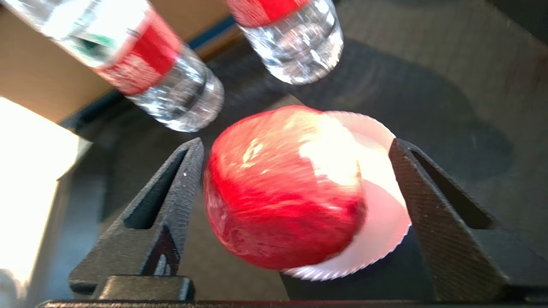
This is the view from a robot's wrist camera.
From the viewpoint of this photo, point 100,27 is 18 cm away.
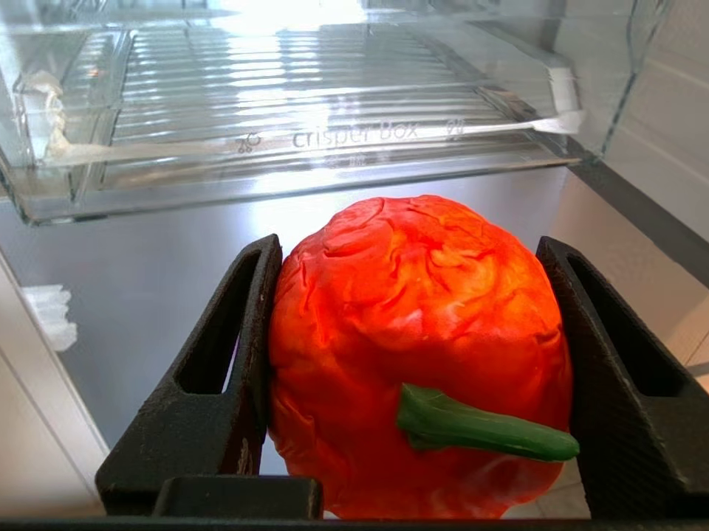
From the viewpoint of this photo, point 429,179 is 52 cm away.
